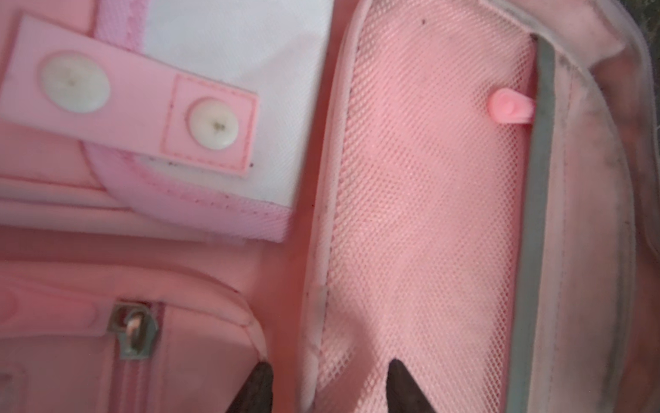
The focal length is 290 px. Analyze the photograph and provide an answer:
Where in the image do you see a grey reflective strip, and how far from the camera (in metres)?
(536,229), 0.133 metres

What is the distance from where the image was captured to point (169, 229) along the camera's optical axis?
0.273 feet

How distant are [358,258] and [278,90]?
2.32 inches

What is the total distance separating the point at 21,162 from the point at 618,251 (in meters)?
0.250

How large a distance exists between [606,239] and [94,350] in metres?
0.225

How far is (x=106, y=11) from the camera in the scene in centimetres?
7.3

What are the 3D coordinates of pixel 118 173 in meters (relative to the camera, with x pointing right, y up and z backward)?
(-0.055, 0.008, -0.074)

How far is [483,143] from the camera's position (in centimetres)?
12.4

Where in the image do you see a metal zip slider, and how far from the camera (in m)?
(136, 330), 0.079 m

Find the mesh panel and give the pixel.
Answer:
(437, 185)

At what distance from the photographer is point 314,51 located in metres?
0.096

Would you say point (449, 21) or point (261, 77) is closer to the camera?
point (261, 77)

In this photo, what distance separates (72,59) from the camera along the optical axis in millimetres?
69

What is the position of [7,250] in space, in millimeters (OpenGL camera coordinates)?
(-84, -11, -74)

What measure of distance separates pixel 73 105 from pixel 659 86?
443 mm

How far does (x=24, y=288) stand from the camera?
0.236 feet

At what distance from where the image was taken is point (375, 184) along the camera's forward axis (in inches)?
4.12

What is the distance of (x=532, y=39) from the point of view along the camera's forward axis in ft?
0.444

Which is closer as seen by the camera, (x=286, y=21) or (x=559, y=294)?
(x=286, y=21)
